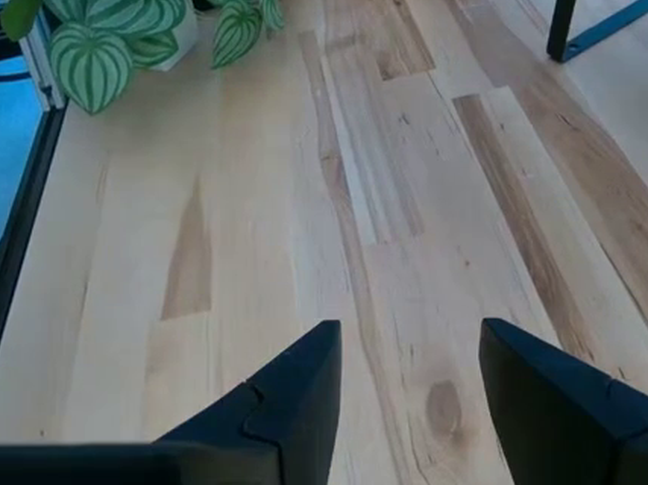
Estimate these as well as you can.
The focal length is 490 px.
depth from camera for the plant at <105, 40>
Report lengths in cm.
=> 36.9cm
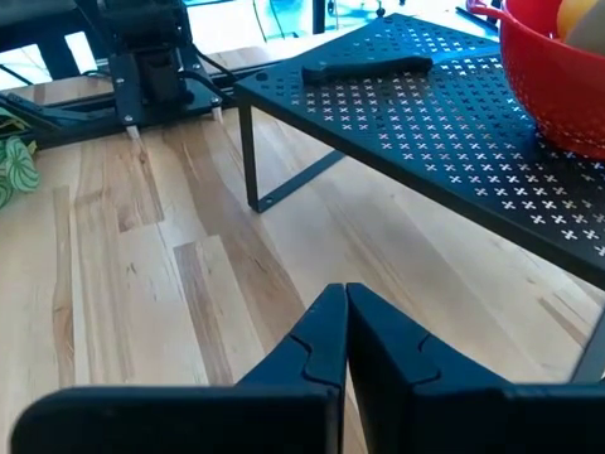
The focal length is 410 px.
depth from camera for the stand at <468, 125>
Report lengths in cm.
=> 27.4cm
